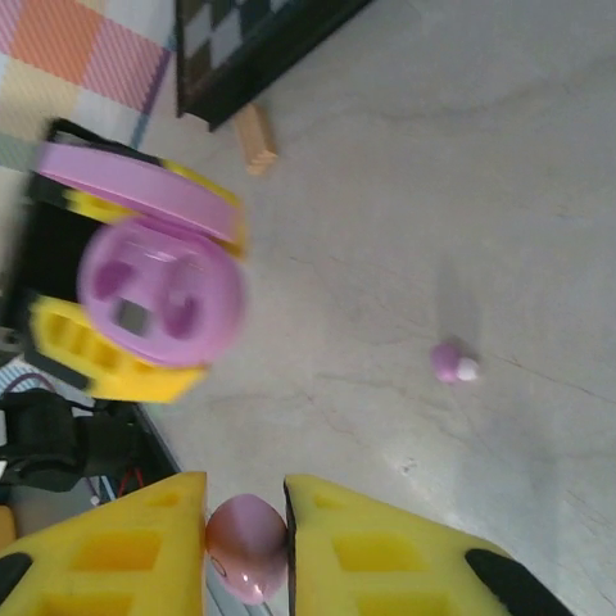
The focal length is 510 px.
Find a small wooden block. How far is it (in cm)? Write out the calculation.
Position in the image: (252, 125)
Edge pixels: (240, 143), (272, 133)
Size in pixels = sqrt((272 - 240)^2 + (143 - 133)^2) = 34 px
Actual size: about 3.0 cm
Distance = focal length * actual size / size in pixels = 510 * 3.0 / 34 = 45.0 cm
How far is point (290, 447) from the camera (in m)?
0.381
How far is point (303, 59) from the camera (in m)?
0.429
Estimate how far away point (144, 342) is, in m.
0.148
